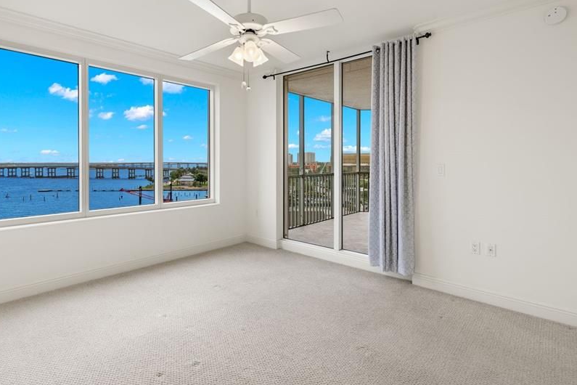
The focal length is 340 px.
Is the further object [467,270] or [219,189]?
[219,189]

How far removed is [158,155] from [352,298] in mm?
2805

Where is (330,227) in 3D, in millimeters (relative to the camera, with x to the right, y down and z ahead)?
(647, 534, 5609)

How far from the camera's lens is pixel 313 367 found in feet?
7.28

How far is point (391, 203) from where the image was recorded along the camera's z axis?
367cm

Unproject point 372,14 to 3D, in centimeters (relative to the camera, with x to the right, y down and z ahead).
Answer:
(75, -161, 308)

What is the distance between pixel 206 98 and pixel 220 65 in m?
0.52

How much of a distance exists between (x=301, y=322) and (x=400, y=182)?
1.71 meters

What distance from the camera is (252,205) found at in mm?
5235

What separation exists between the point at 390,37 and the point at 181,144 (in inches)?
112

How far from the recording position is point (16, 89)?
3064 mm

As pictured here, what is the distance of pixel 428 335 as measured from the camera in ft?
8.77

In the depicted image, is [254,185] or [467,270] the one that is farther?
[254,185]

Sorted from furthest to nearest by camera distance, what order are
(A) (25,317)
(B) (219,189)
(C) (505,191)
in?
1. (B) (219,189)
2. (C) (505,191)
3. (A) (25,317)

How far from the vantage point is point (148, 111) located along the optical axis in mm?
4134

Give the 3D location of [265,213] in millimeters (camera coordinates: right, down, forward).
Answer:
(-357, 303, 5061)

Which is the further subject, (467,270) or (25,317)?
(467,270)

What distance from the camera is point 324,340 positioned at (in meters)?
2.55

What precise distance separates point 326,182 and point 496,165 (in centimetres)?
238

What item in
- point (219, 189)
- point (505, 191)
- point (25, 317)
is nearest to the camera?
point (25, 317)

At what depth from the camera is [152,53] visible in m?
3.84

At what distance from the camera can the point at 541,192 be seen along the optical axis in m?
2.99

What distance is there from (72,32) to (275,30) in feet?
7.44
